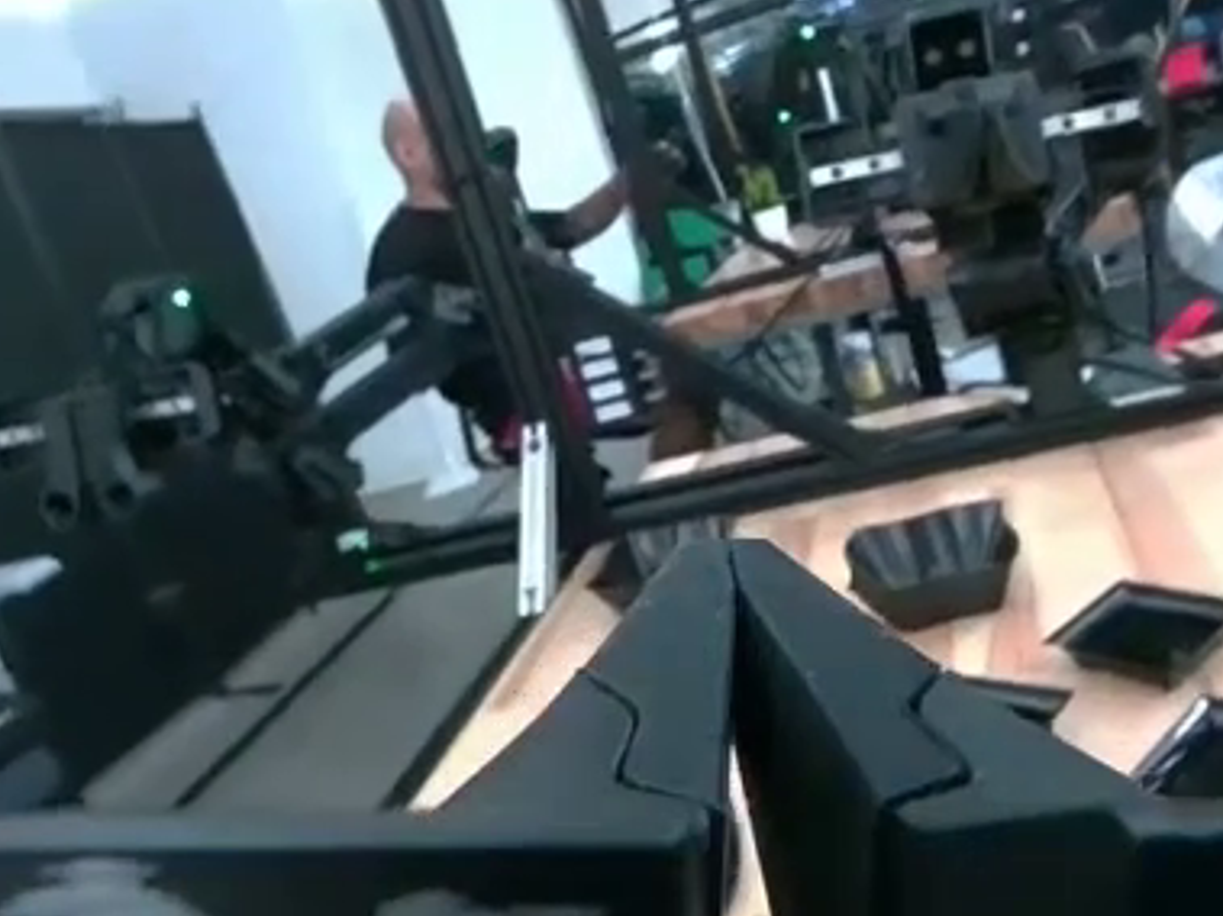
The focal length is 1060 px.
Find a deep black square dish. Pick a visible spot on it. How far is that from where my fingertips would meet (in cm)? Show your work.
Where the fingertips would meet: pixel (747, 599), depth ≈ 10.9 cm
Deep black square dish: pixel (927, 562), depth ≈ 55.3 cm
Ahead = object depth - fingertip depth = 55.3 - 10.9 = 44.4 cm
Right of the fingertips ≈ 13.8 cm
Down from the fingertips ≈ 5.6 cm
Distance = sqrt(ahead^2 + right^2 + down^2) = sqrt(44.4^2 + 13.8^2 + 5.6^2) = 46.8 cm
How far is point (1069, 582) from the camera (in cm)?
53.9
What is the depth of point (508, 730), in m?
0.575
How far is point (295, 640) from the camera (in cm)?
355.8
